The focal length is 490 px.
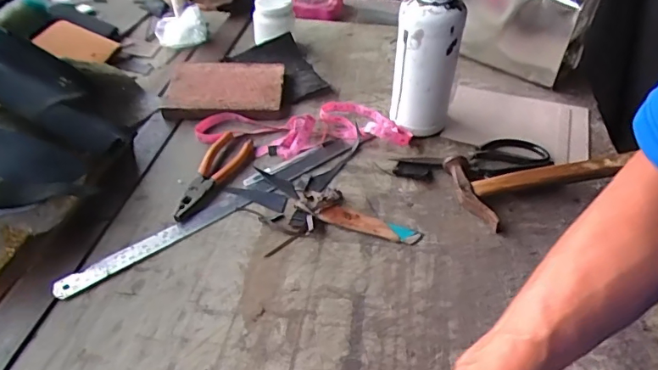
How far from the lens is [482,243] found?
0.589 m

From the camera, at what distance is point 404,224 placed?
2.008ft

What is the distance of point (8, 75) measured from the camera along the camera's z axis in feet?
2.093

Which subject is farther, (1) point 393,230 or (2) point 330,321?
(1) point 393,230

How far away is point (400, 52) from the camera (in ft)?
2.209

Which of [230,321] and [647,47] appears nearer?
[230,321]

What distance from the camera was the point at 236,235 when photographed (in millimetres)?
597

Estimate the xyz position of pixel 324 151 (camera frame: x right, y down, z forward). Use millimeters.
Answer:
(-7, -49, 717)

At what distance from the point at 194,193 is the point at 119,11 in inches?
25.84

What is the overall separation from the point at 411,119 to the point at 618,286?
429 mm

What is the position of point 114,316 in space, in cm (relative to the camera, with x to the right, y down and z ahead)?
(-22.3, 13.7, 51.1)

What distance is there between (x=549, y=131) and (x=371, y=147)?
281 millimetres

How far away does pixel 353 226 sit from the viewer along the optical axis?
0.604 m

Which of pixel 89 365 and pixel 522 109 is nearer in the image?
pixel 89 365

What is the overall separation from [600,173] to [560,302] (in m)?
0.361

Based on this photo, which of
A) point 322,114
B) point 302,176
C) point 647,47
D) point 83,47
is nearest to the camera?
point 302,176

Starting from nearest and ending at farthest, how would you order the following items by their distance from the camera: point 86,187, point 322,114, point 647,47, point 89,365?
point 89,365
point 86,187
point 322,114
point 647,47

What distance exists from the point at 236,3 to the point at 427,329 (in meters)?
0.784

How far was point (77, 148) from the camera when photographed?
24.81 inches

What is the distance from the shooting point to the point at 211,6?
109.3 centimetres

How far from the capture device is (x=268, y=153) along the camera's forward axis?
71.1cm

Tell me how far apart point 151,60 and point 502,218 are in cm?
67.8

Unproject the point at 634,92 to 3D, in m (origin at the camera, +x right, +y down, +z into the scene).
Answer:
(0.964, -0.290, 1.556)
